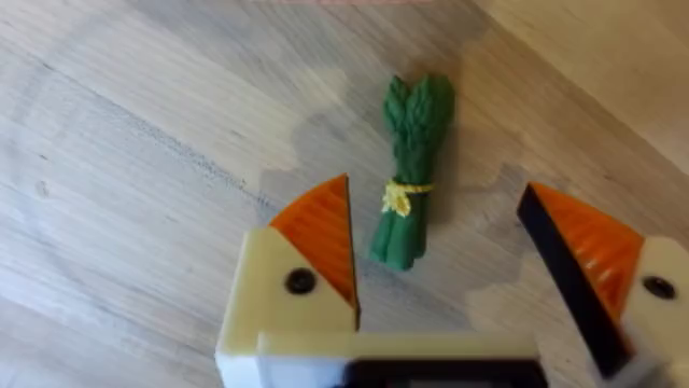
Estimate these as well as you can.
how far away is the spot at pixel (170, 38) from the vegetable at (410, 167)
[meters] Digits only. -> 0.137
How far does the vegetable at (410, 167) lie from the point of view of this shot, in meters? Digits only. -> 0.191
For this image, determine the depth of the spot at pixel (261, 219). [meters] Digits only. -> 0.220
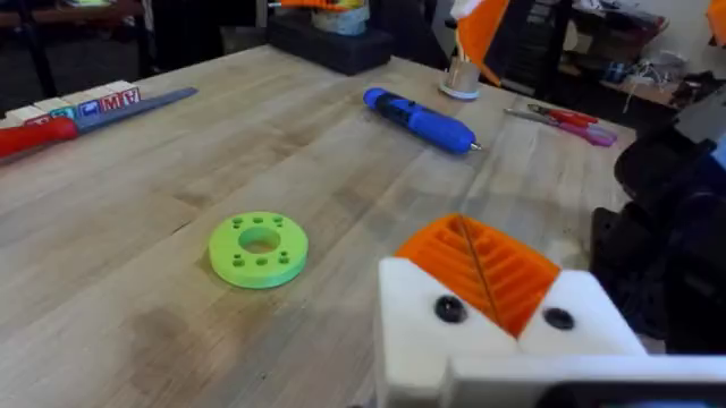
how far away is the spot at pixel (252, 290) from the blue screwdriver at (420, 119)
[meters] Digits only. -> 0.384
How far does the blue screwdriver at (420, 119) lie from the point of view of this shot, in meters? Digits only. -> 0.623
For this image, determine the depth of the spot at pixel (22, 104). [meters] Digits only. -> 2.146
